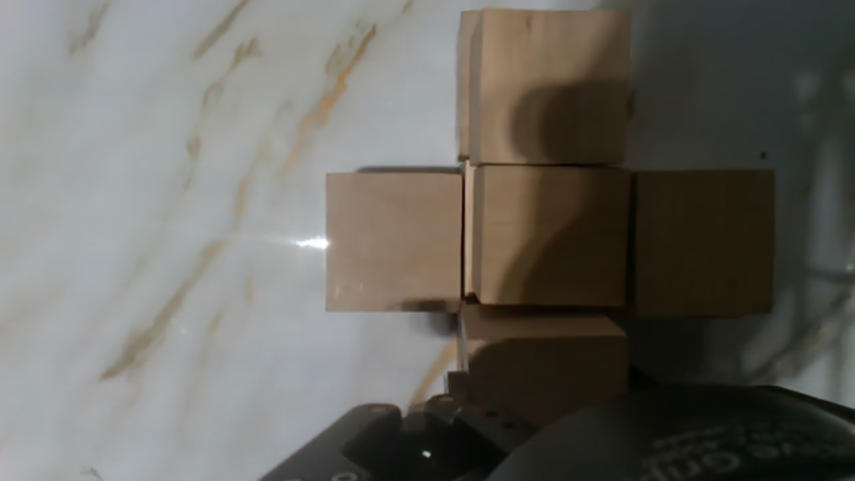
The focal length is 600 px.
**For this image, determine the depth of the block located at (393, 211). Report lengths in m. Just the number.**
0.250

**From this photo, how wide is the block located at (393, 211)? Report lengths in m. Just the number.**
0.055

